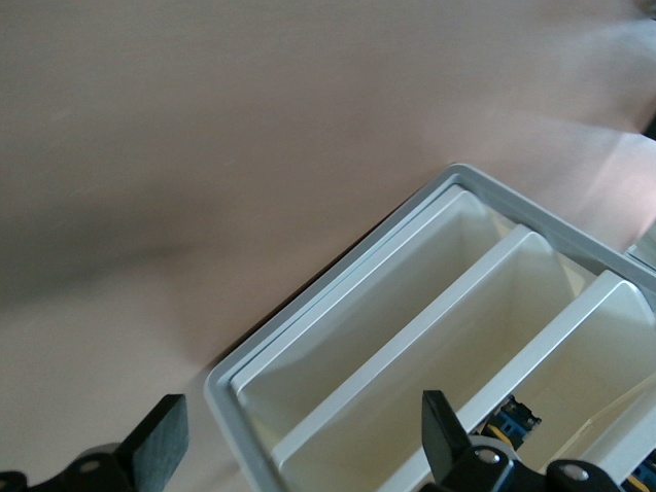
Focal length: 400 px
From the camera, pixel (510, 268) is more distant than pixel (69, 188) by 12.4 cm.
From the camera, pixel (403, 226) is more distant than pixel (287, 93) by 11.3 cm.
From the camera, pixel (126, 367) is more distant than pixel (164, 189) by 6.3 cm.
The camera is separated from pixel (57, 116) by 16.2 cm.
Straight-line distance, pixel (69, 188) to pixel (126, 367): 14.3 cm.
